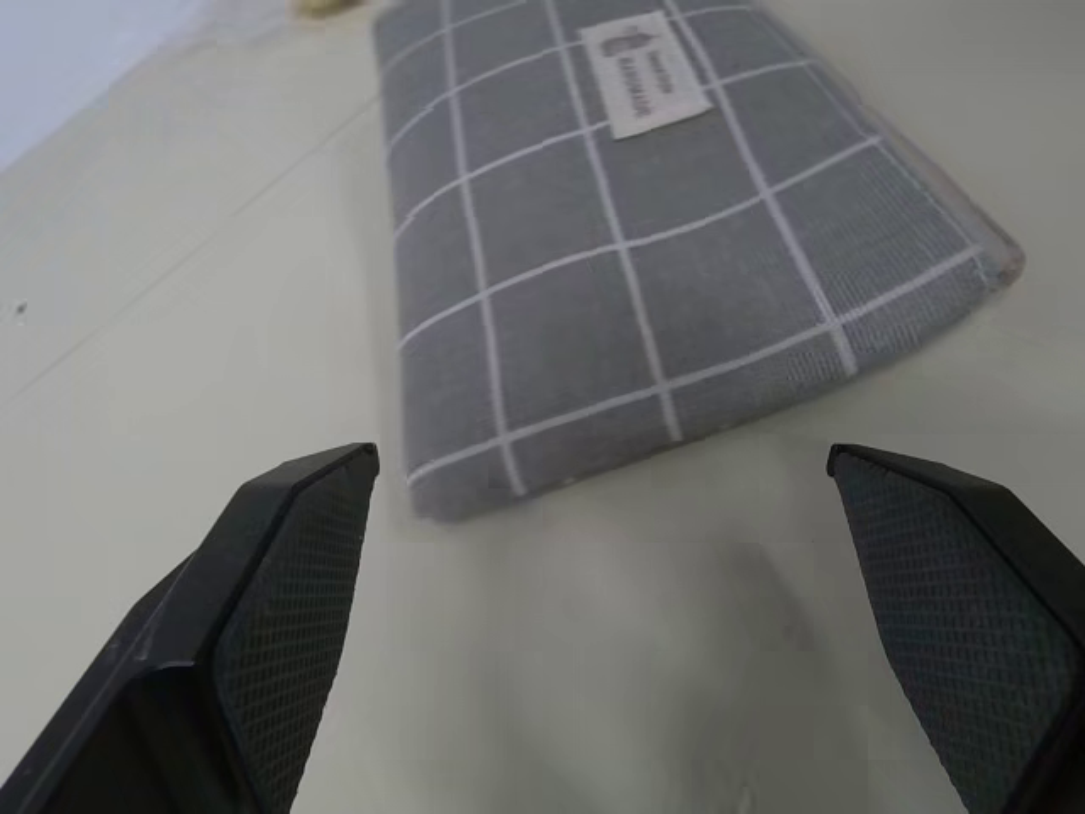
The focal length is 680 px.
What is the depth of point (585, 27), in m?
0.20
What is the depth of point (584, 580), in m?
0.12
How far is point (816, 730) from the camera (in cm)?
9.7
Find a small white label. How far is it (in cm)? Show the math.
Position in the image: (646, 77)
Opposite edges: (599, 85), (686, 57)
Apparent size = √((686 − 599)² + (85 − 57)²) = 91 px
Real size ≈ 2.3 cm
Depth = focal length × real size ÷ apparent size = 680 × 2.3 ÷ 91 = 17.2 cm
